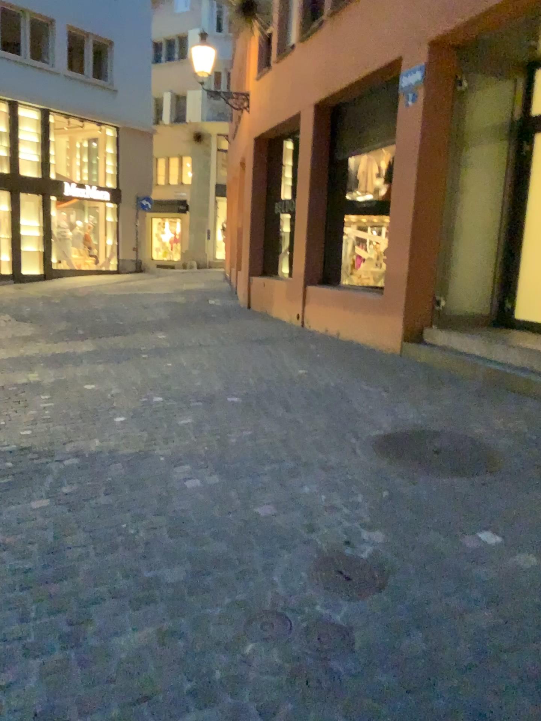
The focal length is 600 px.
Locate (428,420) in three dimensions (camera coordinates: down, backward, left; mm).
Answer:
(455, -4043, -1078)

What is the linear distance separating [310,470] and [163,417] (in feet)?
4.51

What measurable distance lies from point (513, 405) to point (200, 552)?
2969 mm

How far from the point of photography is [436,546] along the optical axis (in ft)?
7.94

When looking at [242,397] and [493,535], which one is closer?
[493,535]

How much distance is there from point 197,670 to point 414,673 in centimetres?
63

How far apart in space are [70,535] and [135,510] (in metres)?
0.32

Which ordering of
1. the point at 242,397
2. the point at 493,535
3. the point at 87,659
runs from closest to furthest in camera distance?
the point at 87,659, the point at 493,535, the point at 242,397

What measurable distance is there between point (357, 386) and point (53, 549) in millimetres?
3105

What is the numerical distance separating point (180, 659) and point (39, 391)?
11.7ft

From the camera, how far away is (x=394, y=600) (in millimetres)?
2074

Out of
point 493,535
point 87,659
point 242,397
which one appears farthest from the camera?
point 242,397

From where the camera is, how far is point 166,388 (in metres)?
4.90

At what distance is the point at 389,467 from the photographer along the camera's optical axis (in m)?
3.22

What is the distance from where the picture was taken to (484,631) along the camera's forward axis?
75.0 inches

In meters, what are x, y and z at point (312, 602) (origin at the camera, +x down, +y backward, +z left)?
(0.87, -2.06, -0.15)

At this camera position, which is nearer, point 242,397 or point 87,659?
point 87,659

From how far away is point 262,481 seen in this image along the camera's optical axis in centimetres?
303

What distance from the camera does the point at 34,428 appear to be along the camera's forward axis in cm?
389

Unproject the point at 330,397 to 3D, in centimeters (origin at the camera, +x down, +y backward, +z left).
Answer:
(35, -462, -47)

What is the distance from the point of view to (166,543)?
2428 millimetres

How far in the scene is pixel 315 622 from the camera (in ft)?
6.43
